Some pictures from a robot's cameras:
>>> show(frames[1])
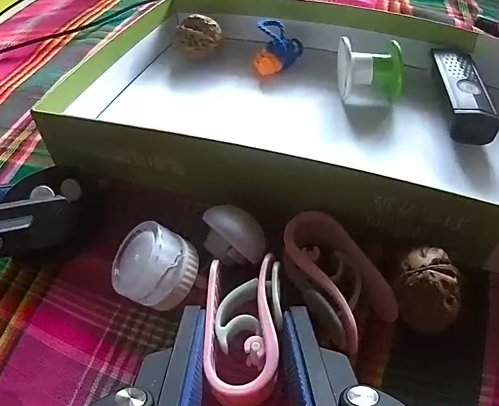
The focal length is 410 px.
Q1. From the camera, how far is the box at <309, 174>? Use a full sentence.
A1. The camera is separated from the box at <309, 174> by 137 millimeters.

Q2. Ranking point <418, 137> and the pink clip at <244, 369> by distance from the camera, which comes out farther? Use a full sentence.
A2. Given point <418, 137> and the pink clip at <244, 369>, the farther one from the lens is point <418, 137>.

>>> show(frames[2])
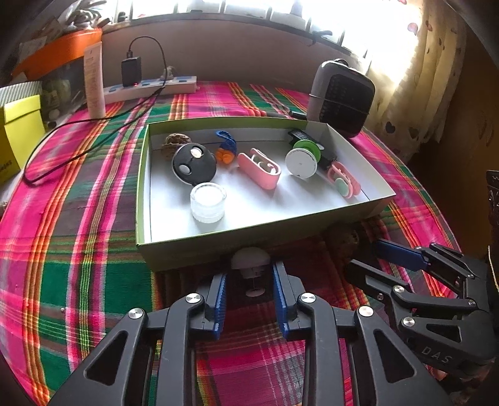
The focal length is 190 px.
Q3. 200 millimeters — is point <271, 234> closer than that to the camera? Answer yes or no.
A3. yes

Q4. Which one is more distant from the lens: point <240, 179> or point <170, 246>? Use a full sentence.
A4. Measured from the camera, the farther of point <240, 179> and point <170, 246> is point <240, 179>.

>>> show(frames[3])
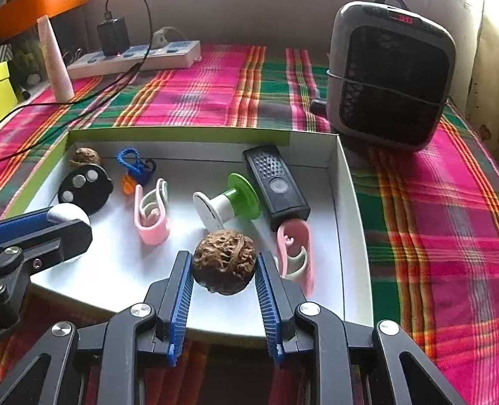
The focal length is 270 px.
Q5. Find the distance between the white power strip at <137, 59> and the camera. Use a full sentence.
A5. By my estimate, the white power strip at <137, 59> is 354 millimeters from the camera.

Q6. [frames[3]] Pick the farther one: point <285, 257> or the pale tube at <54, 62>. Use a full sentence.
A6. Between point <285, 257> and the pale tube at <54, 62>, the object deeper in the scene is the pale tube at <54, 62>.

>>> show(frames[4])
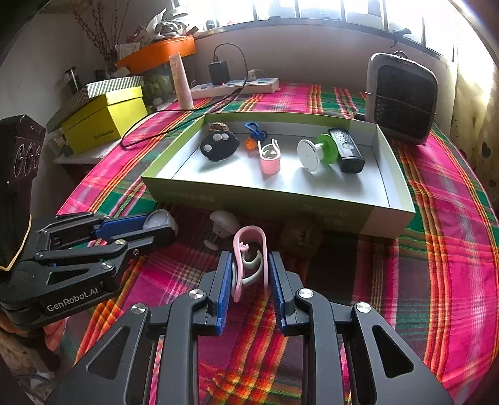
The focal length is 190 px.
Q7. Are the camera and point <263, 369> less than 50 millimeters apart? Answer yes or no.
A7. no

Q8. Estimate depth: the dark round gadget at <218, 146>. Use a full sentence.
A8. The dark round gadget at <218, 146> appears at a camera distance of 217 millimeters.

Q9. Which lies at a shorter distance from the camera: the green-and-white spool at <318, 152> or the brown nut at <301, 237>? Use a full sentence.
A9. Of the brown nut at <301, 237> and the green-and-white spool at <318, 152>, the one nearer the lens is the brown nut.

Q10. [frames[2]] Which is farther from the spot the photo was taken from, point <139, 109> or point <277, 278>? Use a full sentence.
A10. Ranking point <139, 109> and point <277, 278> by depth, the farther comes out as point <139, 109>.

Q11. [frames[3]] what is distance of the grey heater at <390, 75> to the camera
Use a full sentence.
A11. In camera coordinates, the grey heater at <390, 75> has a depth of 182 millimeters.

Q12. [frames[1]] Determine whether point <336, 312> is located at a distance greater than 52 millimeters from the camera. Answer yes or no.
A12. yes

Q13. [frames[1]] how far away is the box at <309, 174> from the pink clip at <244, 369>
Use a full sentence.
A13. Taking depth into account, the pink clip at <244, 369> and the box at <309, 174> are 66 millimeters apart.

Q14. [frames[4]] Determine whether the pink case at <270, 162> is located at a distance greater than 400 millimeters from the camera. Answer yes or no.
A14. no

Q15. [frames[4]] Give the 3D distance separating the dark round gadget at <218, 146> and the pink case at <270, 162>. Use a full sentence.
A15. A straight line from the dark round gadget at <218, 146> to the pink case at <270, 162> would be 71 millimeters long.

